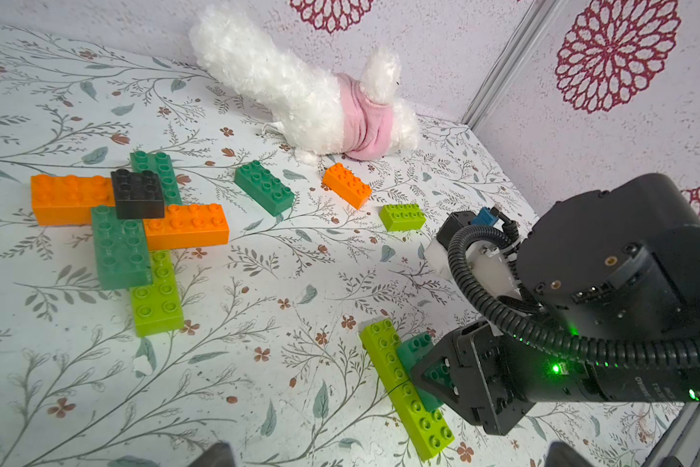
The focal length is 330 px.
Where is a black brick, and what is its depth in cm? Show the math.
Position in the image: (136, 193)
Opposite edges: (137, 172), (139, 219)
Size in pixels = sqrt((139 - 137)^2 + (219 - 172)^2) = 47 px
Real size: about 3.7 cm
Depth = focal length * real size / size in pixels = 330 * 3.7 / 47 = 26.0 cm
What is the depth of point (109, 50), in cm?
42.3
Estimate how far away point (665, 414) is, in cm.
51.2
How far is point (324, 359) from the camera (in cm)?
31.6
